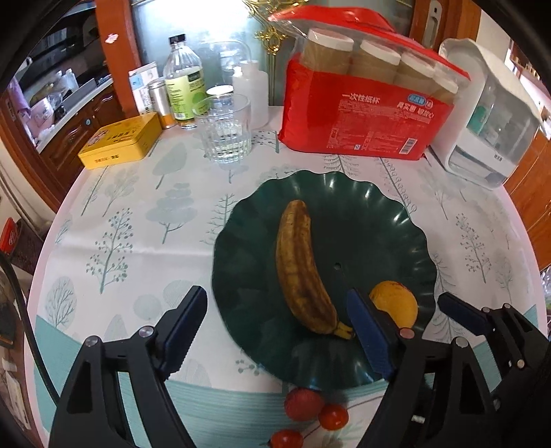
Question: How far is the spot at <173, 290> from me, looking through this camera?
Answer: 0.202 m

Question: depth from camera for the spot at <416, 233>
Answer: 0.215 m

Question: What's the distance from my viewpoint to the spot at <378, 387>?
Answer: 0.151 m

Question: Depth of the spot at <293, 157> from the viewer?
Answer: 0.313 m

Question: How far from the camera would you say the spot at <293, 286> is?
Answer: 0.170 m

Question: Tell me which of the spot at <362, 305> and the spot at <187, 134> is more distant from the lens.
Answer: the spot at <187, 134>

